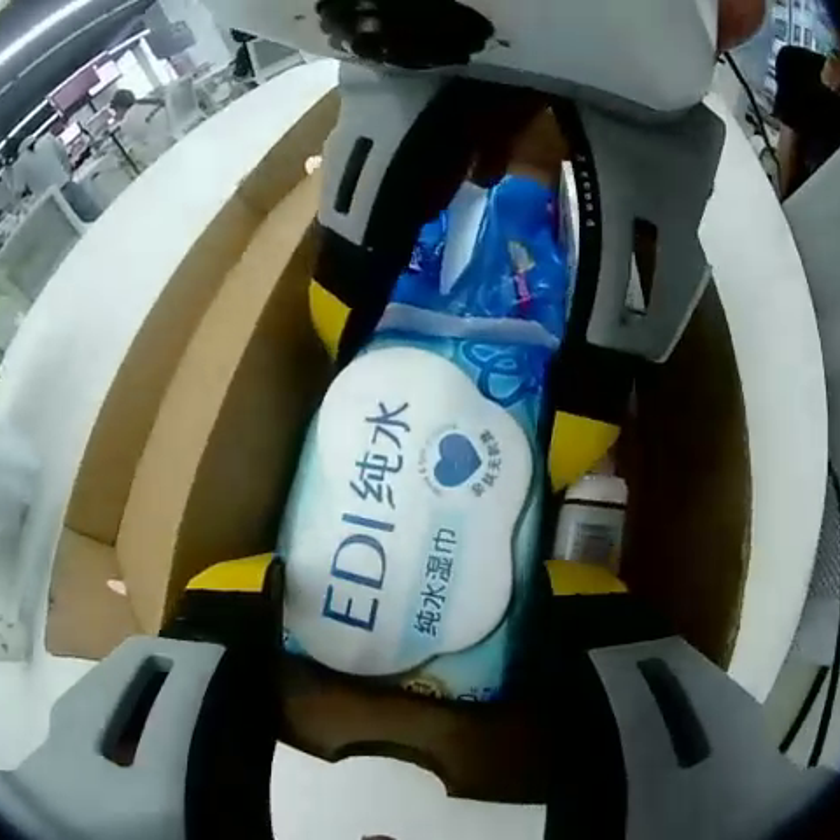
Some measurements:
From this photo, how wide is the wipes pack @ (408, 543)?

76 millimeters

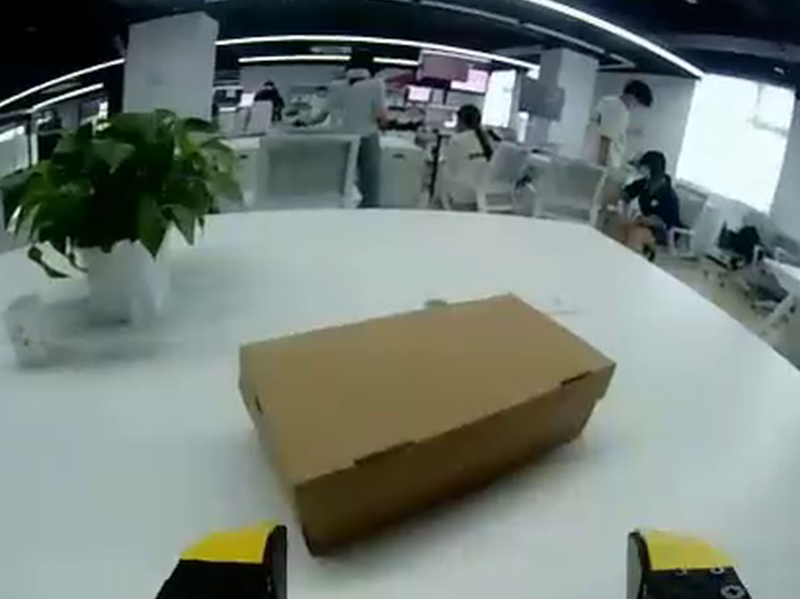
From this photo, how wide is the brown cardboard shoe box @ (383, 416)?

167 millimeters

